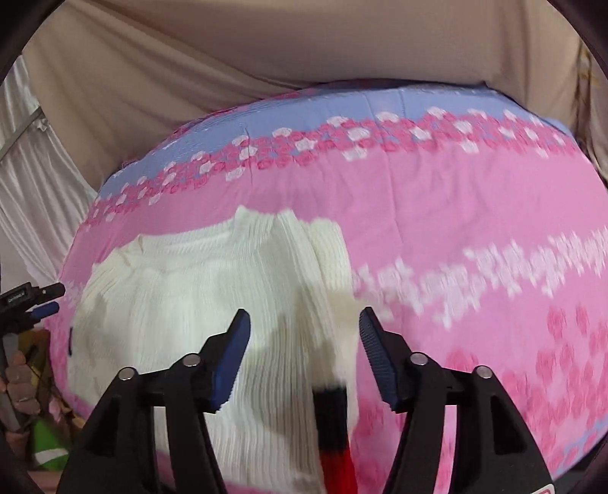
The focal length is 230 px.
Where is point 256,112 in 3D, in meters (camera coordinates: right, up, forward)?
(-0.121, 0.336, 0.477)

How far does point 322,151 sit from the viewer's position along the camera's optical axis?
1.120 ft

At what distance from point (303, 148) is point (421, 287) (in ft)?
0.91

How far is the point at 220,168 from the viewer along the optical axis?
385mm

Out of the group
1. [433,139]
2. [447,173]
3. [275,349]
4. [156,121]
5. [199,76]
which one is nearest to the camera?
[275,349]

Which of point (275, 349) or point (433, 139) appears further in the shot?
point (433, 139)

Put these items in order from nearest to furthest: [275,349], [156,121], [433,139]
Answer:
[275,349] < [433,139] < [156,121]

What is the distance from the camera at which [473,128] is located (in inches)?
11.79

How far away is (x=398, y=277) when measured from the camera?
0.22 meters

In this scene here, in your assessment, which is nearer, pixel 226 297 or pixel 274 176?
pixel 226 297

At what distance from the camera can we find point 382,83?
438mm

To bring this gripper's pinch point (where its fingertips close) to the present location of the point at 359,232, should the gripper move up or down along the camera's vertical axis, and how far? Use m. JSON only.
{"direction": "up", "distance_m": 0.060}

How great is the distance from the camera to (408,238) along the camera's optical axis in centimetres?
23.8

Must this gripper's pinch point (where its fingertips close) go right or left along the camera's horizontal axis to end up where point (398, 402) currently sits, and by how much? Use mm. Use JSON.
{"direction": "right", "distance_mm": 28}

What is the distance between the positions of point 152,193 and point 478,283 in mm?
574

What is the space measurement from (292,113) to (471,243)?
0.41 meters

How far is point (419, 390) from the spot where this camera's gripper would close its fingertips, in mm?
78

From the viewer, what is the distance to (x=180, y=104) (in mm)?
522

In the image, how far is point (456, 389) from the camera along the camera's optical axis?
0.06 meters

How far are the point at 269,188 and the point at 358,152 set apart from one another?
141mm

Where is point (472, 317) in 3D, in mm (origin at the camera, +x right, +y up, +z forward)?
(157, -60, 180)

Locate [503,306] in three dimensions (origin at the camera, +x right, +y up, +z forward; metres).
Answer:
(0.196, -0.052, 0.173)

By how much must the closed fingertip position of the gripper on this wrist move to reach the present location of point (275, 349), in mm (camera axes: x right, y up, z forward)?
(-26, -37, 43)

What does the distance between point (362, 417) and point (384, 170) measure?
291 mm

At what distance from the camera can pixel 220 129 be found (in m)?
0.48

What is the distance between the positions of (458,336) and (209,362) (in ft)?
0.67

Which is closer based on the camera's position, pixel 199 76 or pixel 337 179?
pixel 337 179
